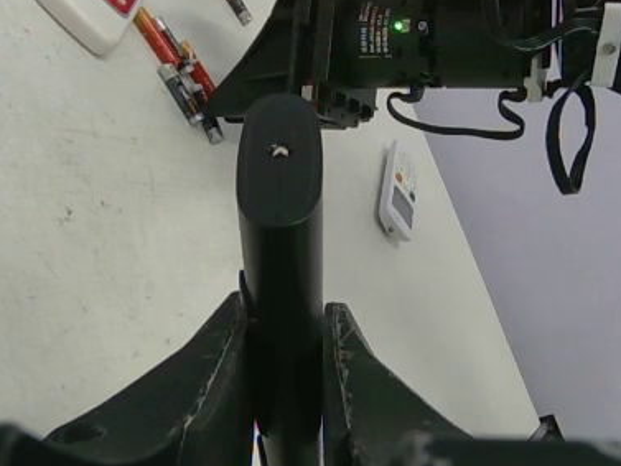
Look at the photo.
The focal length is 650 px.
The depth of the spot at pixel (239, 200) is 4.0 inches.
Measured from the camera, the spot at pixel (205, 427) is 3.0 inches away.
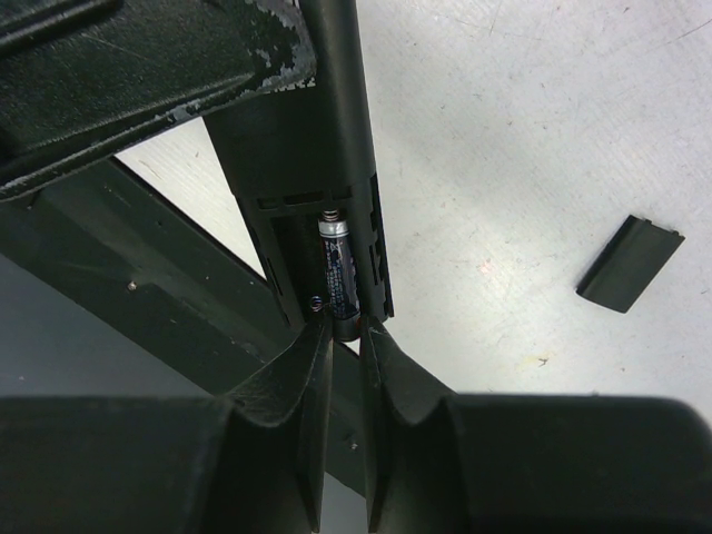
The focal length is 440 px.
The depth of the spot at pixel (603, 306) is 11.7 inches.
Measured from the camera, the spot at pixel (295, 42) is 3.3 inches away.
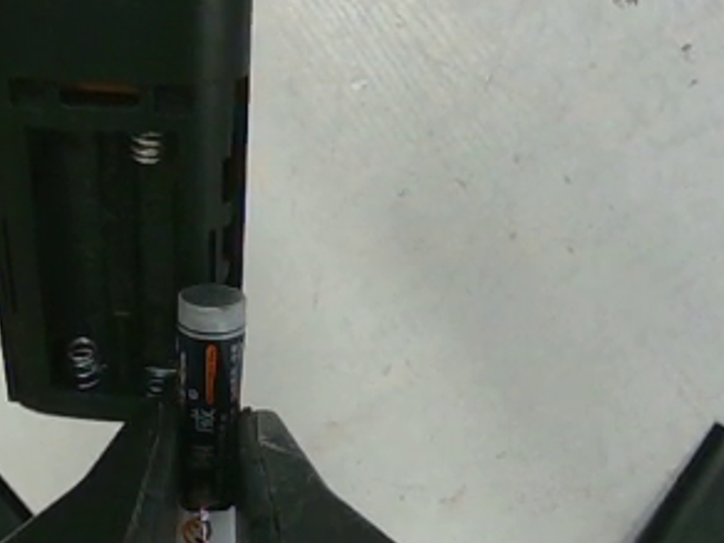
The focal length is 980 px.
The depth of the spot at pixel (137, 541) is 3.4 inches.
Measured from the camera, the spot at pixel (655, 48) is 13.0 inches away.
